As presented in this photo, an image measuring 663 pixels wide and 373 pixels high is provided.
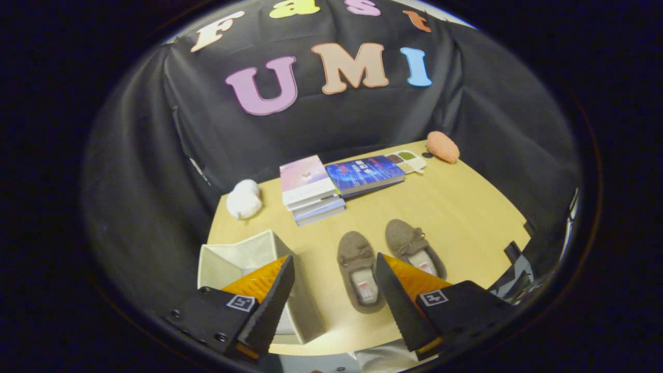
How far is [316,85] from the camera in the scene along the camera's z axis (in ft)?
1.970

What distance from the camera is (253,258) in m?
0.346

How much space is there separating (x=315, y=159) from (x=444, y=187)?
0.519 metres

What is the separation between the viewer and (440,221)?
1.399ft

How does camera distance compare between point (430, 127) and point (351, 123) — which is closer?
point (351, 123)

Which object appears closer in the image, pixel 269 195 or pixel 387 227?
pixel 387 227

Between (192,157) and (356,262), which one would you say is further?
(192,157)

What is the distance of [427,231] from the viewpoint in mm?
412

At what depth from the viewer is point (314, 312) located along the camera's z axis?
0.879 feet

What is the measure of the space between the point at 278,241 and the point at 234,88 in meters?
0.734

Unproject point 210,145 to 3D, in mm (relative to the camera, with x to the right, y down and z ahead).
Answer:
(-615, -269, 636)

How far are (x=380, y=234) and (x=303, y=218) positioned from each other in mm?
229

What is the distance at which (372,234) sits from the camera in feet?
1.442

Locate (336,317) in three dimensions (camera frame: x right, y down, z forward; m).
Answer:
(0.001, 0.305, 0.268)

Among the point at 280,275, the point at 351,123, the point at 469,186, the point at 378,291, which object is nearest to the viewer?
the point at 280,275

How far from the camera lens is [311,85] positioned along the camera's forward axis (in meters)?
0.593

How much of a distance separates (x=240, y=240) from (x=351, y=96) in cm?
82.2

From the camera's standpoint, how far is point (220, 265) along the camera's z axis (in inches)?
12.30

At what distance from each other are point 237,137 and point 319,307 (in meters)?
0.817

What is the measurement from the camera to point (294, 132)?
734mm

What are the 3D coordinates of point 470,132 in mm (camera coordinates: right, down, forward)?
(976, -508, 871)

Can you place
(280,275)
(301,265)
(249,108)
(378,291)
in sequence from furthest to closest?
(249,108)
(301,265)
(378,291)
(280,275)

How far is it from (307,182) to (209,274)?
1.378 ft
